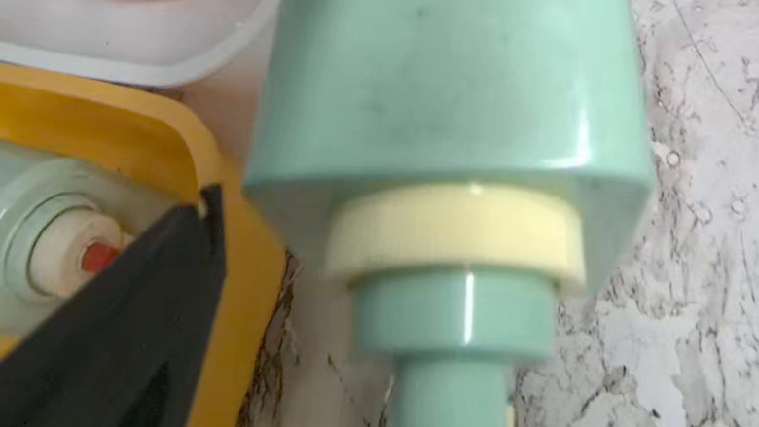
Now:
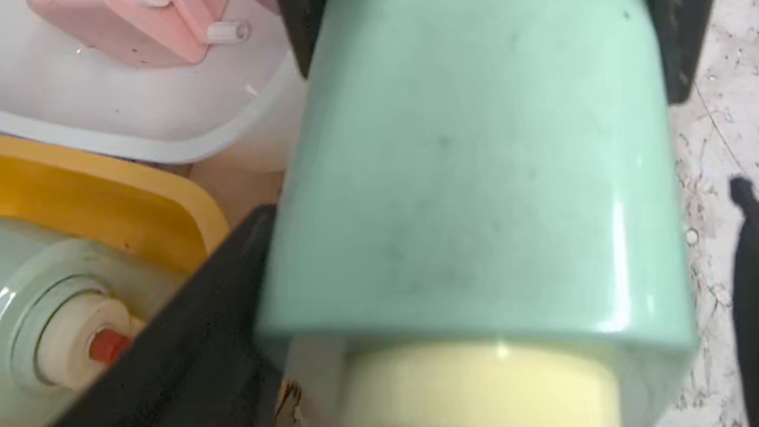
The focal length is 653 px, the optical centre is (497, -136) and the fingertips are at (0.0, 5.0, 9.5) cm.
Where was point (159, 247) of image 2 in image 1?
[149, 170]
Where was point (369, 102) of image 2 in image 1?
out of view
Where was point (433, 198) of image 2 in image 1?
[412, 61]
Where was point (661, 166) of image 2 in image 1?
[621, 33]
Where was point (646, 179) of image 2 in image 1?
[608, 42]
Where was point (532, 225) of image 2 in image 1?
[504, 81]
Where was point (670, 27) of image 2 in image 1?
out of view
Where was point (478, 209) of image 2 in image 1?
[454, 69]
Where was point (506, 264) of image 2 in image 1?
[480, 114]
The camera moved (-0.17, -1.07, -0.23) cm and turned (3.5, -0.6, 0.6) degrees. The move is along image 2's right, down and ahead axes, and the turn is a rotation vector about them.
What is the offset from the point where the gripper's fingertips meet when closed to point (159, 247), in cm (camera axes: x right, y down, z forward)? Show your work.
In image 1: (149, 170)
Lens distortion: small, but non-square pixels can throw off triangulation
Depth ~ 28.5 cm
Right of the camera ~ -14.9 cm
Down from the camera ~ 15.7 cm
From the fingertips = (right, down, depth) - fingertips = (-14.9, 15.7, 28.5) - (0.0, 5.0, 9.5) = (-14.9, 10.7, 19.0) cm
Would closing now pinch that exact spot? no
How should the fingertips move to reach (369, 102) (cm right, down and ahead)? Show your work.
In image 1: out of view, so can't triangulate
Depth ~ 8.4 cm
Right of the camera ~ -1.7 cm
Down from the camera ~ 2.9 cm
From the fingertips = (right, down, depth) - fingertips = (-1.7, 2.9, 8.4) - (0.0, 5.0, 9.5) = (-1.7, -2.1, -1.1) cm
Would closing now pinch that exact spot? no
